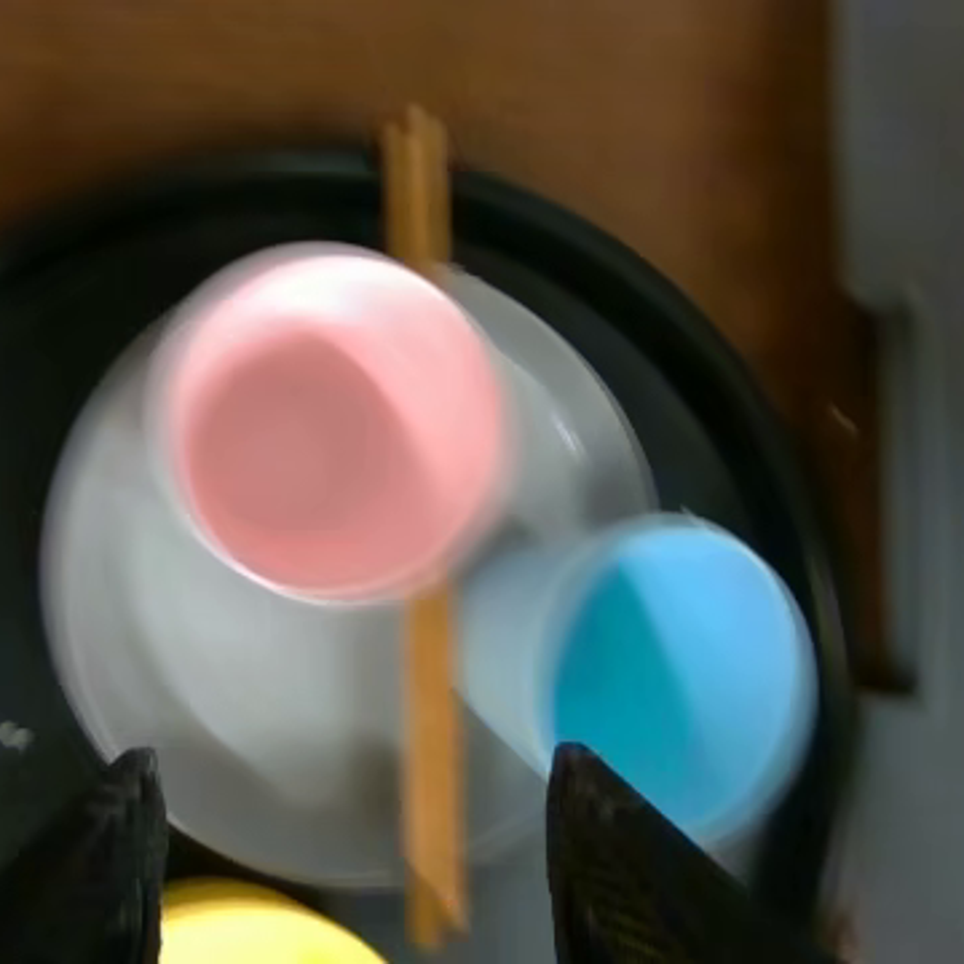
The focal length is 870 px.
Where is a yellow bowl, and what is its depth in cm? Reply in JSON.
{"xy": [234, 922], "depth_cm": 22.4}
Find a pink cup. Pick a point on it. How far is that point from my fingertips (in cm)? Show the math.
Where the fingertips would meet: at (354, 792), depth ≈ 9.5 cm
Pink cup: at (328, 392), depth ≈ 19.3 cm
Forward = object depth - fingertip depth = 19.3 - 9.5 = 9.8 cm
Right of the fingertips ≈ -0.7 cm
Down from the fingertips ≈ -5.4 cm
Straight-line distance = sqrt(forward^2 + right^2 + down^2) = sqrt(9.8^2 + (-0.7)^2 + (-5.4)^2) = 11.2 cm
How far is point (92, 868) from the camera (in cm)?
7.0
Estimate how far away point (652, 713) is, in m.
0.24
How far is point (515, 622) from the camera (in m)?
0.22
